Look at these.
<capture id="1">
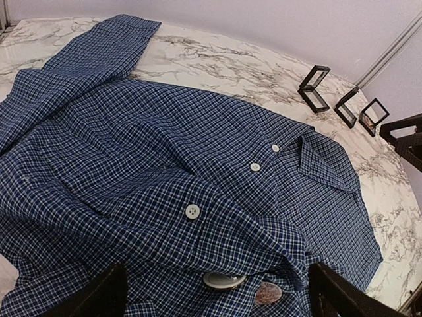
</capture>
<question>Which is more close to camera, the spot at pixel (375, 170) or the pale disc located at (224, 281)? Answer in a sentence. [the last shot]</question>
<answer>Looking at the spot at pixel (375, 170) and the pale disc located at (224, 281), the camera sits closer to the pale disc located at (224, 281).</answer>
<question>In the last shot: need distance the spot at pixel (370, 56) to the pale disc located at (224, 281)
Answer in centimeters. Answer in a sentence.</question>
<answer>The estimated distance from the pale disc located at (224, 281) to the spot at pixel (370, 56) is 88 cm.</answer>
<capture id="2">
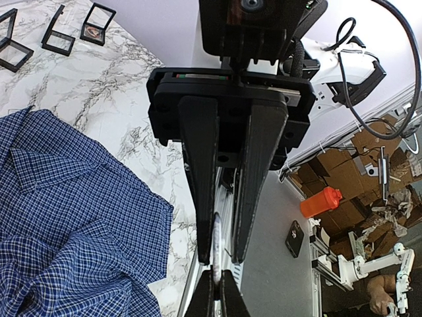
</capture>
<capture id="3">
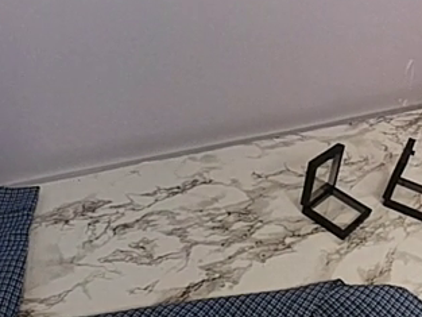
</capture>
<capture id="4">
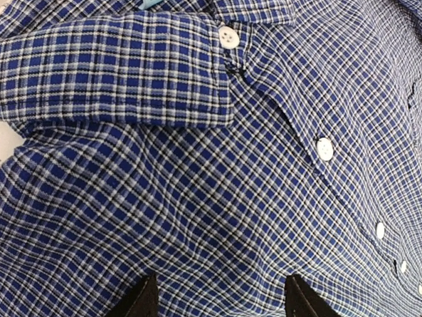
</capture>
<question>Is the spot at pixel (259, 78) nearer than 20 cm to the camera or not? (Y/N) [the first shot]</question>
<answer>N</answer>
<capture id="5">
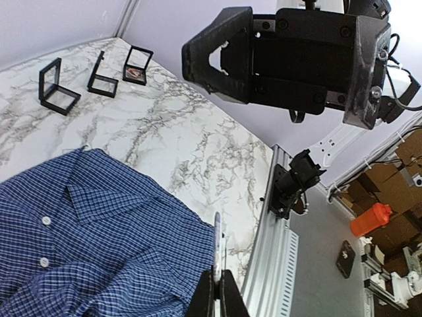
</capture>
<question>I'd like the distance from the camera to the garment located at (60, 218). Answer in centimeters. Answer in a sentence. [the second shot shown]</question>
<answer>In camera coordinates, the garment located at (60, 218) has a depth of 24 cm.</answer>
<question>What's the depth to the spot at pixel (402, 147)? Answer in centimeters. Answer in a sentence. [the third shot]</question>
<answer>The spot at pixel (402, 147) has a depth from the camera of 73 cm.</answer>
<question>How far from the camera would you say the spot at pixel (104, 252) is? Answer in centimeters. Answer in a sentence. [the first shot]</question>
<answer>Looking through the camera, the spot at pixel (104, 252) is about 19 cm away.</answer>
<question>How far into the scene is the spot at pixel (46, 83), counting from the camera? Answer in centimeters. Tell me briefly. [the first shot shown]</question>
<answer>The depth of the spot at pixel (46, 83) is 23 cm.</answer>
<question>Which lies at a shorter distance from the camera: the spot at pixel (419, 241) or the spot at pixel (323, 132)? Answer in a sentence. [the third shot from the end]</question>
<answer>Comparing how far the spot at pixel (419, 241) and the spot at pixel (323, 132) are from the camera, the nearer is the spot at pixel (419, 241).</answer>
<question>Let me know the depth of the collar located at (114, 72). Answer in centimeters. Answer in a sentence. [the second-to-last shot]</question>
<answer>The collar located at (114, 72) lies at roughly 7 cm from the camera.</answer>
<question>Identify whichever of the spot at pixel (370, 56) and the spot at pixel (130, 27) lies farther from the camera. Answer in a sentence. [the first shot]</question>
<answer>Given the spot at pixel (370, 56) and the spot at pixel (130, 27), the farther one from the lens is the spot at pixel (370, 56).</answer>
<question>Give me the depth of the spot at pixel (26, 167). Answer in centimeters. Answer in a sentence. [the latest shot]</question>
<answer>The camera sees the spot at pixel (26, 167) at a depth of 27 cm.</answer>
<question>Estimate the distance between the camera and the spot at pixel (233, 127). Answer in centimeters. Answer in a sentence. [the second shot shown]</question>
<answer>The estimated depth of the spot at pixel (233, 127) from the camera is 14 cm.</answer>
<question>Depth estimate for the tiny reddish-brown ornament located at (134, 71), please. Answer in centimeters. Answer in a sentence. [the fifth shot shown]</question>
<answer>Along the camera's viewing axis, the tiny reddish-brown ornament located at (134, 71) is 57 cm out.</answer>
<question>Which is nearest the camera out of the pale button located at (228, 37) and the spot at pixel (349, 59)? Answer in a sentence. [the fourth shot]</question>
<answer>From the camera's viewpoint, the closer of the pale button located at (228, 37) and the spot at pixel (349, 59) is the pale button located at (228, 37).</answer>
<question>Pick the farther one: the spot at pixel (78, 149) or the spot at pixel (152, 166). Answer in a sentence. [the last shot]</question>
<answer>Comparing the spot at pixel (152, 166) and the spot at pixel (78, 149), the more distant object is the spot at pixel (152, 166).</answer>
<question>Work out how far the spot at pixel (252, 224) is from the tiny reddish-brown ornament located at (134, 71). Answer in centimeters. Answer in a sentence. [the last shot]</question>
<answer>The distance from the spot at pixel (252, 224) to the tiny reddish-brown ornament located at (134, 71) is 52 cm.</answer>
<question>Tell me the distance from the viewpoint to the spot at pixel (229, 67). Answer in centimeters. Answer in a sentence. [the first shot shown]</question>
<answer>In camera coordinates, the spot at pixel (229, 67) has a depth of 43 cm.</answer>
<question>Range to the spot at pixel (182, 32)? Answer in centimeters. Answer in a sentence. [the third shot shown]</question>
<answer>The distance between the lens and the spot at pixel (182, 32) is 59 cm.</answer>
